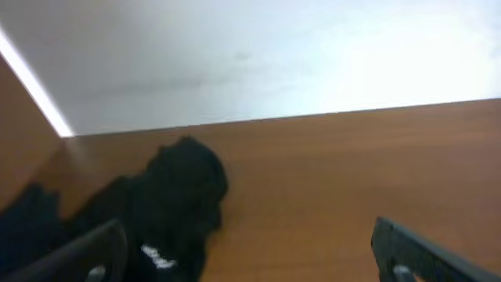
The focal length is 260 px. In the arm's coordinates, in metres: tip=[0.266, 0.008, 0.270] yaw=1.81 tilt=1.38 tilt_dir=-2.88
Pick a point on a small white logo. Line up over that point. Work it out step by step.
Small white logo: pixel (156, 258)
Going straight down, the gripper lands: below the picture
Error right in the picture ≈ -0.147 m
Error up in the picture ≈ 0.113 m
Picture right, in the arm's axes = (cos(yaw), sin(yaw)) = (cos(1.81), sin(1.81)) = (-0.237, 0.972)
Picture up, in the arm's axes = (-sin(yaw), cos(yaw)) = (-0.972, -0.237)
Move = error right × picture right + error up × picture up = -0.147 × (-0.237, 0.972) + 0.113 × (-0.972, -0.237) = (-0.075, -0.170) m
New position = tip + move = (0.266, 0.008) + (-0.075, -0.170) = (0.191, -0.162) m
Length of the move = √((-0.075)² + (-0.170)²) = 0.186 m
Lined up before the move (within 0.02 m)? 0.186 ≥ 0.02, so no
